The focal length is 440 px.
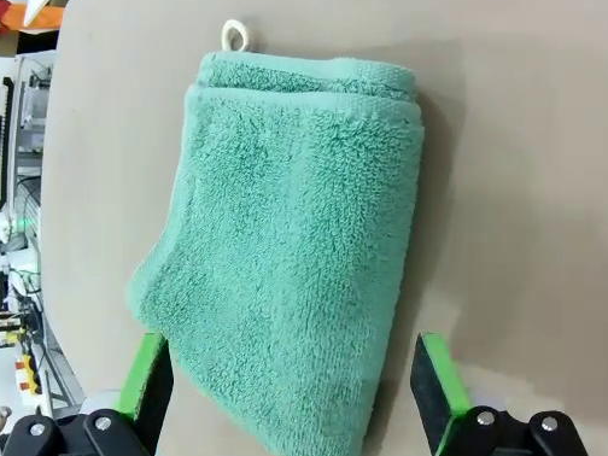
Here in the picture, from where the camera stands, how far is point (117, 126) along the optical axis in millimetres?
395

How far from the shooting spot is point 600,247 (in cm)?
11.3

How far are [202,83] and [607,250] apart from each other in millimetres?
219

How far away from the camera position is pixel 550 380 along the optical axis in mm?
125

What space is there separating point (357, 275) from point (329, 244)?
0.58 inches

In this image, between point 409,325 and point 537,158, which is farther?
point 409,325

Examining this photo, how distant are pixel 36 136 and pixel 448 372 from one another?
1.929 m

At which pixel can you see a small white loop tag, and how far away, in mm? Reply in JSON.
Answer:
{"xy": [233, 34], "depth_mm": 243}

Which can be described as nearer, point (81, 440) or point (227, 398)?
point (81, 440)

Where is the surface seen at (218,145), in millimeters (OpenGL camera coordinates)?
(-44, 42, -219)

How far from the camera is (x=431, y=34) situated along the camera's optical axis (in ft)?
0.499

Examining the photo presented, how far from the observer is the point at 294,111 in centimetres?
16.7

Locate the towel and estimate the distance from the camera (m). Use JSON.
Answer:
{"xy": [296, 264], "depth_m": 0.165}

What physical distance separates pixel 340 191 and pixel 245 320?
91mm

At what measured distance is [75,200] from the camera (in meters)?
0.525

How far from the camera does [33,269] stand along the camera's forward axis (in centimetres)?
150.1

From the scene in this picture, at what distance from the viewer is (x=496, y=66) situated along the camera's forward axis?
135 millimetres

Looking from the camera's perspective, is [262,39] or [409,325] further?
[262,39]

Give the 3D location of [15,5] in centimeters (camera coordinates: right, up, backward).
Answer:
(-243.2, 185.2, -275.2)
